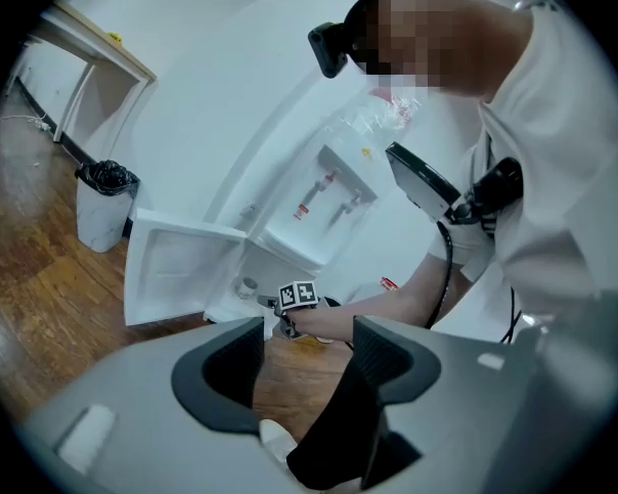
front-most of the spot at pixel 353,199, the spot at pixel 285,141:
the spot at pixel 353,199
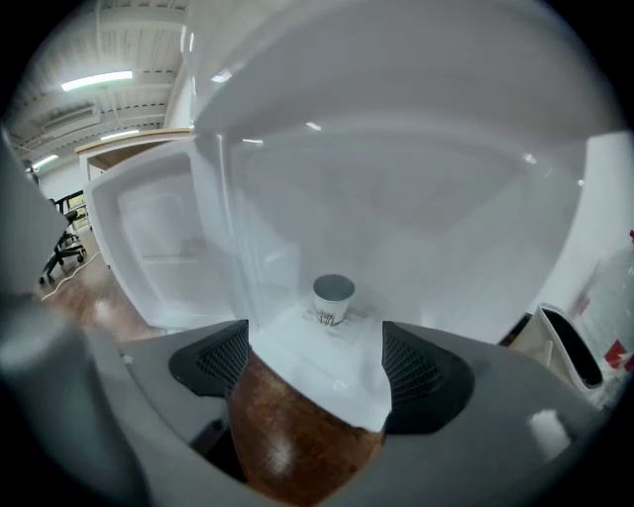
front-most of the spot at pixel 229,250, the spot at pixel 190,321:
the spot at pixel 229,250
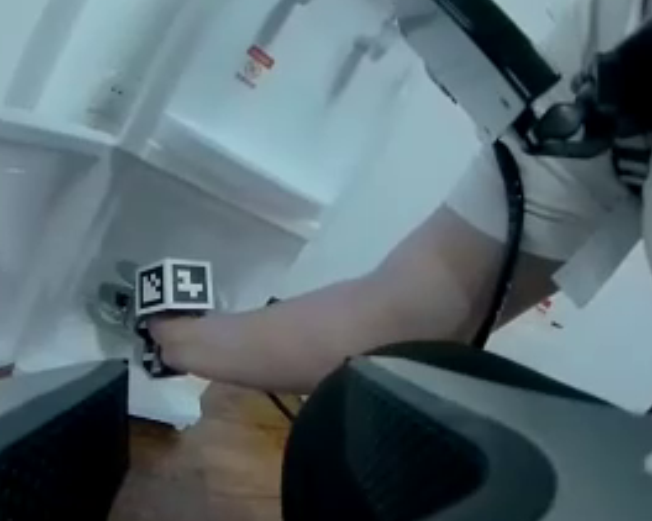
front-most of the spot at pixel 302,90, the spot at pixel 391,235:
the spot at pixel 302,90
